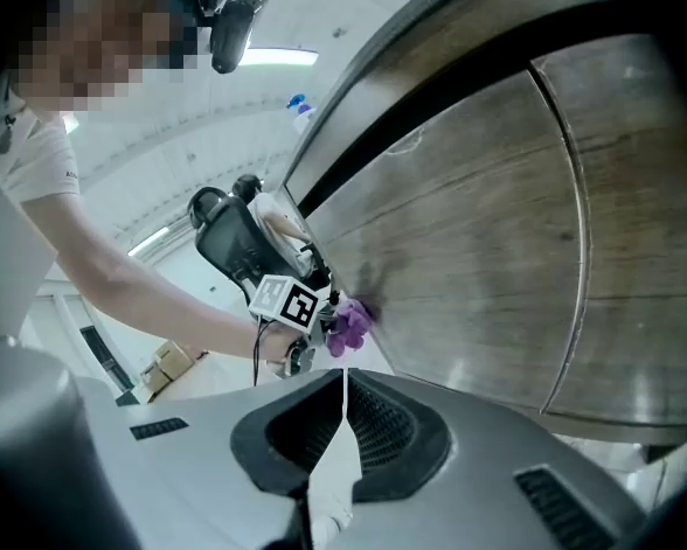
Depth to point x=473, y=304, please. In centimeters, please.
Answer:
Approximately 18.6 cm
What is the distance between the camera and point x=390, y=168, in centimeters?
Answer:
Approximately 17.1 cm
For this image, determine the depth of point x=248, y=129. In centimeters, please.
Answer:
Approximately 222.9 cm
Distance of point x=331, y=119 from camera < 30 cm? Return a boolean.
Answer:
True
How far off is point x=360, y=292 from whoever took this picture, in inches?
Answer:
Approximately 13.7 in
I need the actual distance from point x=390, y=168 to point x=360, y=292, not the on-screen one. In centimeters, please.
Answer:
Approximately 23.2 cm
